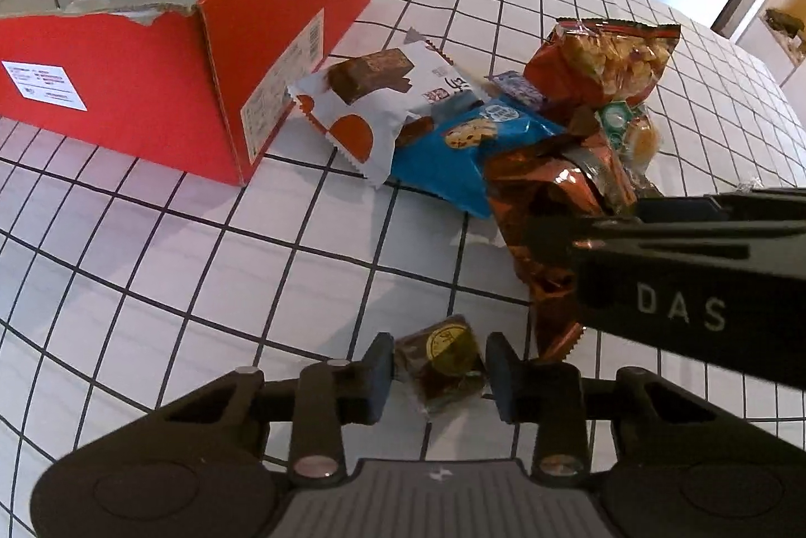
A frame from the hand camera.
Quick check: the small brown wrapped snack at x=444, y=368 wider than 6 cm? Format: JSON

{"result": false}

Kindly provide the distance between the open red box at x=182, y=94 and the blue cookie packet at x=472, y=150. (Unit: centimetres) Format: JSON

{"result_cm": 12.7}

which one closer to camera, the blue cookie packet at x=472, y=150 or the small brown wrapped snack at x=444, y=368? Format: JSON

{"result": "small brown wrapped snack"}

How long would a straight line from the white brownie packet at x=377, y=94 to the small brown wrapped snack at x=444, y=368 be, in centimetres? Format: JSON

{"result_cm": 13.4}

